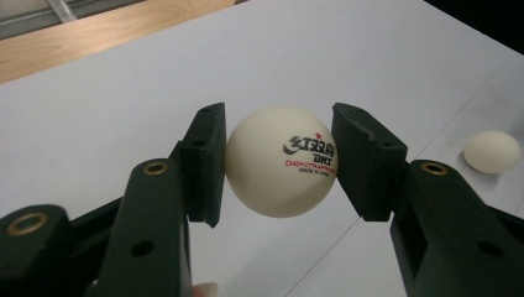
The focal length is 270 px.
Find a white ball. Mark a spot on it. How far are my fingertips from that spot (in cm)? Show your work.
Where the fingertips would meet: pixel (273, 136), depth: about 10.8 cm
White ball: pixel (492, 151), depth: about 23.9 cm
Ahead = object depth - fingertip depth = 23.9 - 10.8 = 13.1 cm
Right of the fingertips: about 20.3 cm
Down from the fingertips: about 0.7 cm
Distance = sqrt(ahead^2 + right^2 + down^2) = sqrt(13.1^2 + 20.3^2 + 0.7^2) = 24.2 cm
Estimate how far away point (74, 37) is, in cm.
33.0
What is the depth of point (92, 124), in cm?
23.7
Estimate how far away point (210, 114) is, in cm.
10.2
